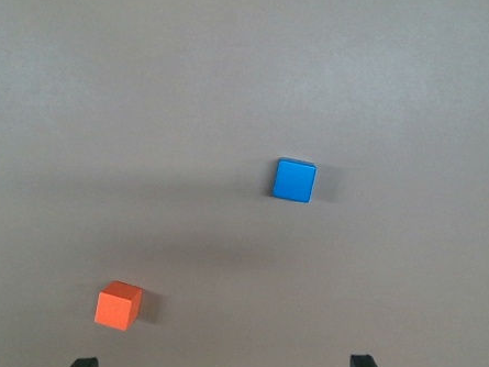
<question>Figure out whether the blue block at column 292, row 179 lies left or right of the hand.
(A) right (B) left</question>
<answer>A</answer>
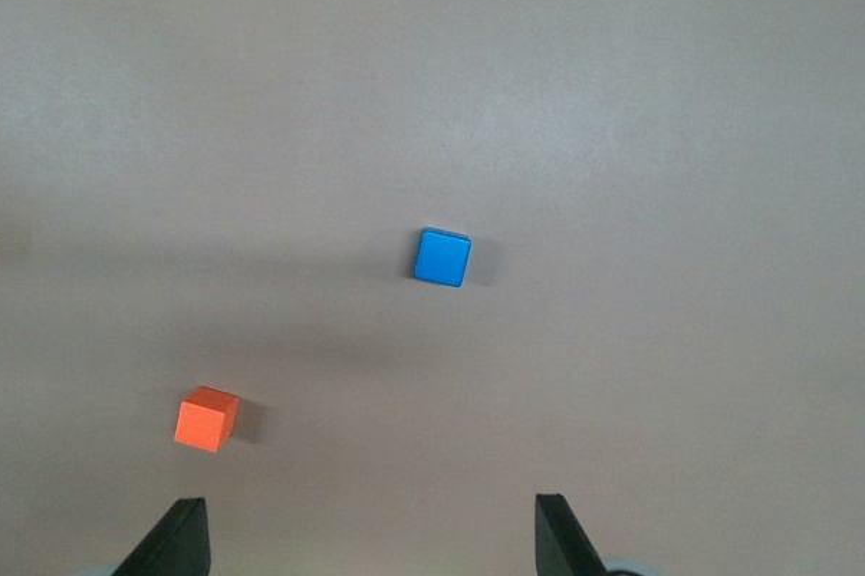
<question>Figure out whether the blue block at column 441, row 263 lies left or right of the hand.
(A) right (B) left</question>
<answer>A</answer>
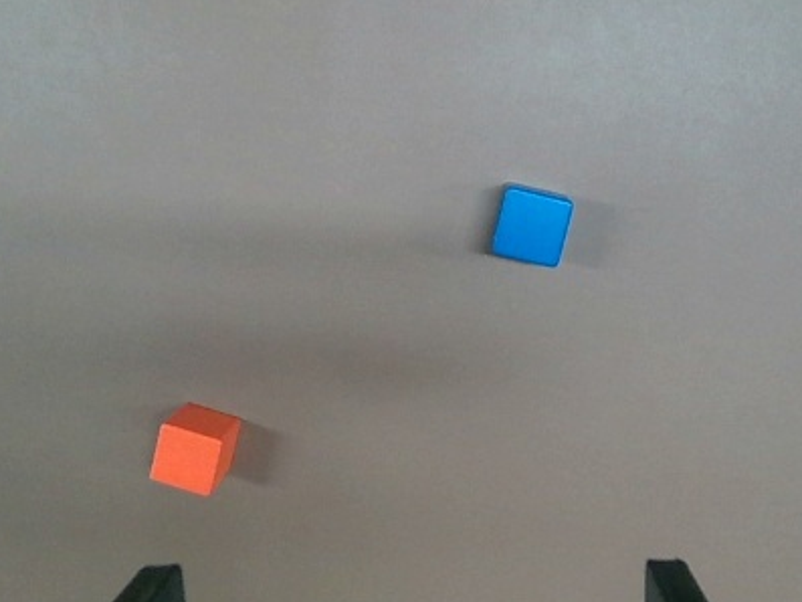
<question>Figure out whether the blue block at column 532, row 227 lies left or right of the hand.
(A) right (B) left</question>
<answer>A</answer>
